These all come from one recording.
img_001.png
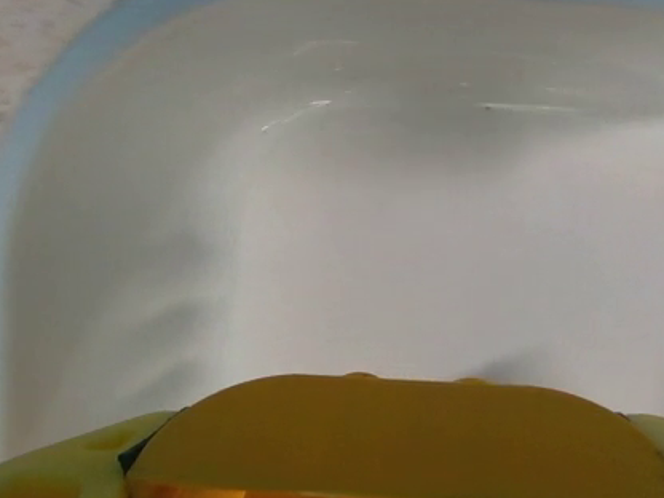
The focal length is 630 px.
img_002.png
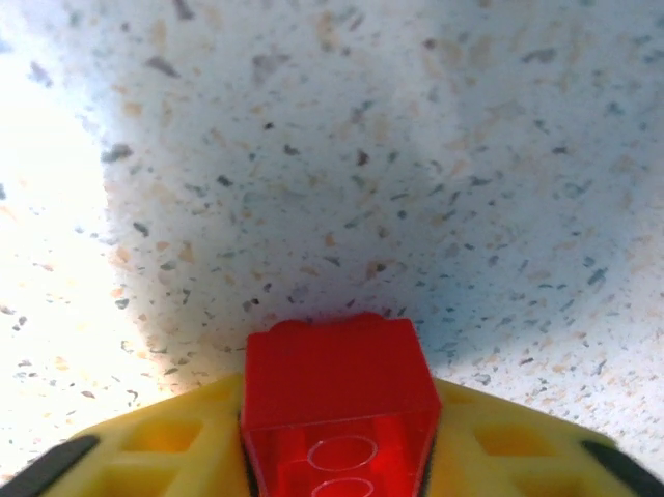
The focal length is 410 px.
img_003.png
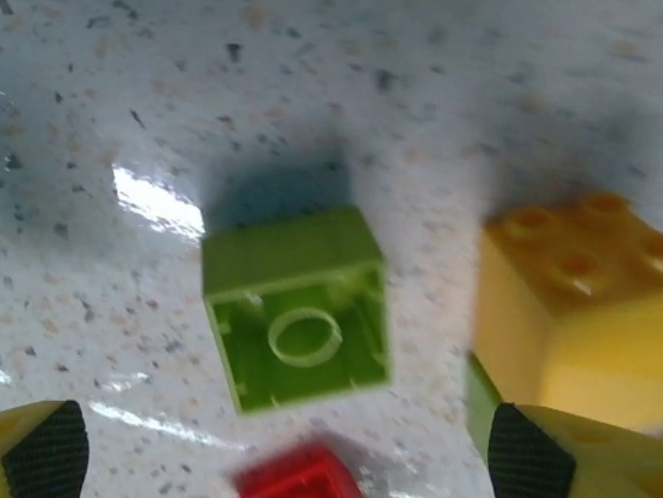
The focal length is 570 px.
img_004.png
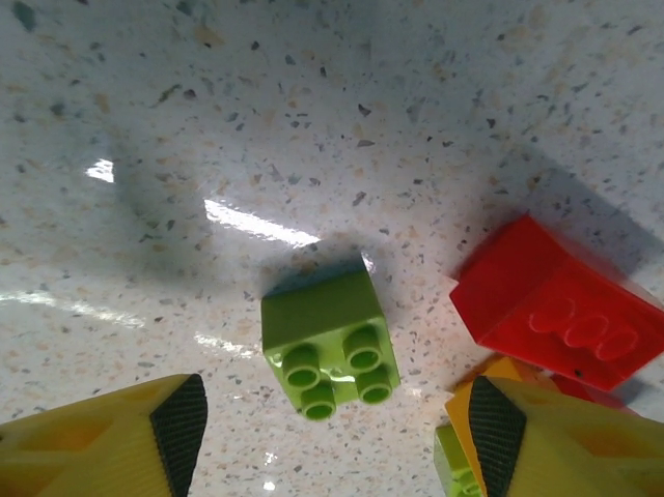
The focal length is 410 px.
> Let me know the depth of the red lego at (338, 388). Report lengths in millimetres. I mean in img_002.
The red lego at (338, 388) lies at roughly 70 mm from the camera.
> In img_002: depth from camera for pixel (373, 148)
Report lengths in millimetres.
The camera sees pixel (373, 148) at a depth of 62 mm.
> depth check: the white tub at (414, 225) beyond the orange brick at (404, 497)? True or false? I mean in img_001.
True.
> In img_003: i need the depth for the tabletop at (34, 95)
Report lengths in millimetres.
The tabletop at (34, 95) lies at roughly 90 mm from the camera.
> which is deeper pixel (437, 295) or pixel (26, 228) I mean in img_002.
Between pixel (437, 295) and pixel (26, 228), the object deeper in the scene is pixel (437, 295).
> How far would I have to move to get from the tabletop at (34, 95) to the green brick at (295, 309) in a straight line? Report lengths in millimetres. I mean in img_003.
Measured in 3D, the distance from the tabletop at (34, 95) to the green brick at (295, 309) is 58 mm.
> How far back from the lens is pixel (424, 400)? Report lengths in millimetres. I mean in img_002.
Seen from the camera, pixel (424, 400) lies at a depth of 68 mm.
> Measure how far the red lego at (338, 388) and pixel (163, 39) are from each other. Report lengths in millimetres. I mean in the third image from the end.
Measured point to point, the red lego at (338, 388) and pixel (163, 39) are 58 mm apart.
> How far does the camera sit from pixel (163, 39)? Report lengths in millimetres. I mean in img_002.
The estimated depth of pixel (163, 39) from the camera is 49 mm.
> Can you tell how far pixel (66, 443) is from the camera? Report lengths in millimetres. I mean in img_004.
From where the picture was taken, pixel (66, 443) is about 68 mm away.
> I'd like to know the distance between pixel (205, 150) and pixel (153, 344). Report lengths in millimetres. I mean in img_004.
The Euclidean distance from pixel (205, 150) to pixel (153, 344) measures 63 mm.
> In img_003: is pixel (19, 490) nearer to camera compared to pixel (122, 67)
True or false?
True.
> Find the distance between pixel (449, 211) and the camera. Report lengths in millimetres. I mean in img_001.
Relative to the camera, pixel (449, 211) sits at a depth of 144 mm.
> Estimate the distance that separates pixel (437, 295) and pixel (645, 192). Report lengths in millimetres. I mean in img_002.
The actual distance between pixel (437, 295) and pixel (645, 192) is close to 44 mm.
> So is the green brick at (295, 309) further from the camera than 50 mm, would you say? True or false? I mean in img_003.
True.
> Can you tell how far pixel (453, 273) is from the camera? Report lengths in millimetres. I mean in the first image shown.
The camera sees pixel (453, 273) at a depth of 146 mm.
